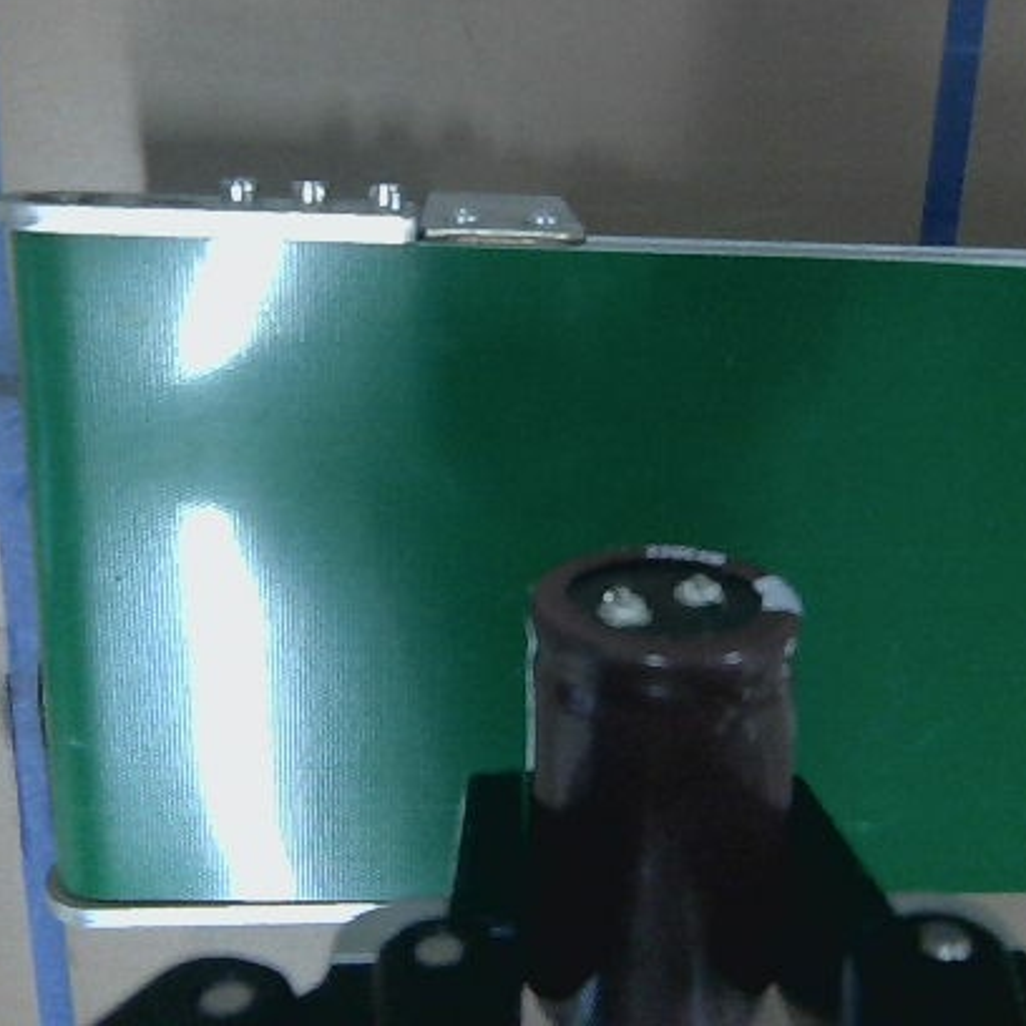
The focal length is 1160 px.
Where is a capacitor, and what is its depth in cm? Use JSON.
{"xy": [660, 647], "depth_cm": 12.9}
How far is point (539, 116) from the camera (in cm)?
29.6
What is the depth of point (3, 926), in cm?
34.8
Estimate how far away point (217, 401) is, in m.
0.238
